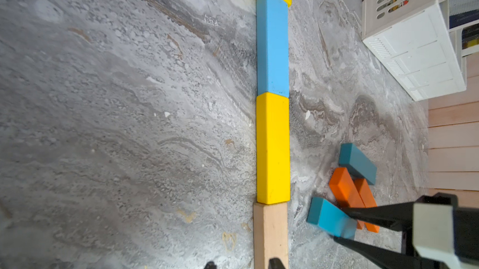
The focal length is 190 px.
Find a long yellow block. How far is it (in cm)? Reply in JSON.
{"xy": [272, 104], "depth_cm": 16.3}
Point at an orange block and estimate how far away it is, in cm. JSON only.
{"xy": [341, 184], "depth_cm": 23.7}
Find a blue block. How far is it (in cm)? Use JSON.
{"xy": [272, 7], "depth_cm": 16.6}
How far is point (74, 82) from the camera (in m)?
0.10
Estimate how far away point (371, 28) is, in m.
0.30
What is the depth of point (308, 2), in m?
0.23
